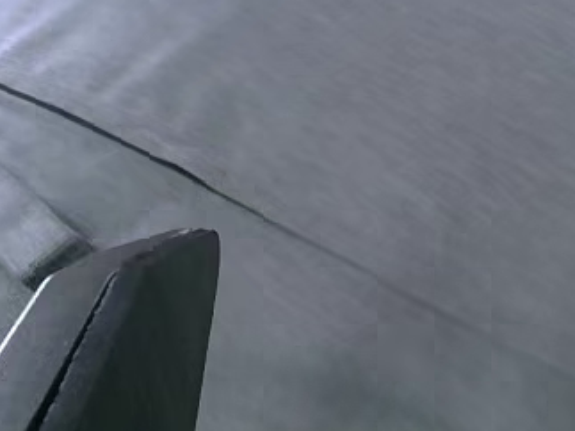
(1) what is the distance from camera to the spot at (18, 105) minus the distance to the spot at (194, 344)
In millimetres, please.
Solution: 207
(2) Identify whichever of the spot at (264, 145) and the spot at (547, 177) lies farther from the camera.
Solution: spot at (264, 145)
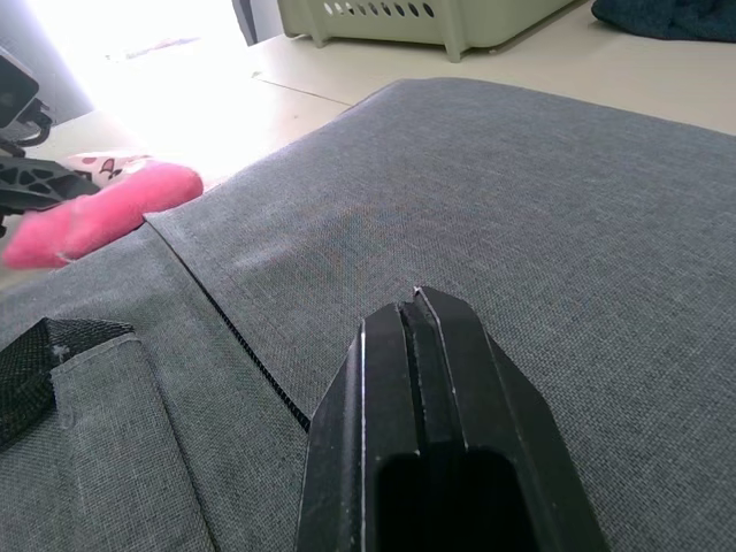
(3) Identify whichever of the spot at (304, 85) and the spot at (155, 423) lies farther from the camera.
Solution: spot at (304, 85)
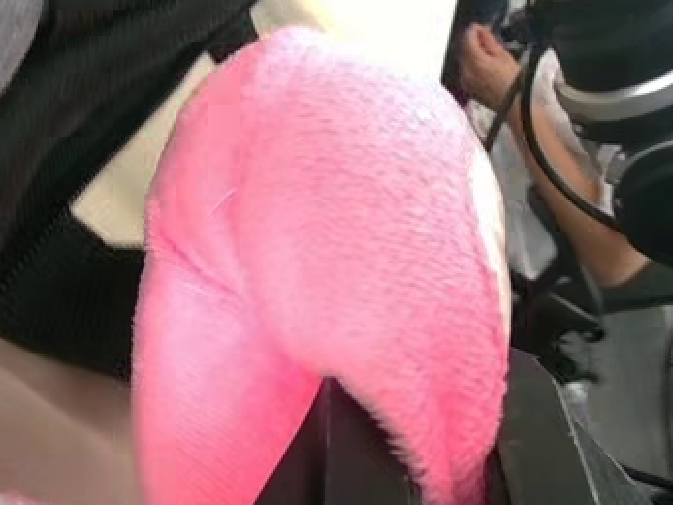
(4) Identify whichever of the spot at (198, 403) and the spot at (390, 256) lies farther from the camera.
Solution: spot at (198, 403)
